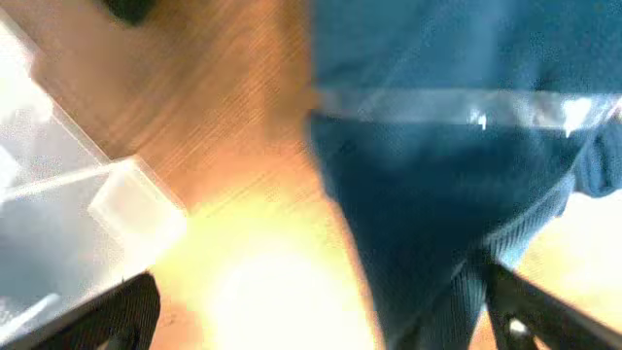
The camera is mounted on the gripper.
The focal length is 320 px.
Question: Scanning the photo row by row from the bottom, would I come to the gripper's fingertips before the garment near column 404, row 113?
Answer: yes

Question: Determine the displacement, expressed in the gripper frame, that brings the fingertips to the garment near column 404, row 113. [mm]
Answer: right by 50 mm, up by 31 mm and forward by 92 mm

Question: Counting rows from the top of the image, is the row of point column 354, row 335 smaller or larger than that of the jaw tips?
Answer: larger

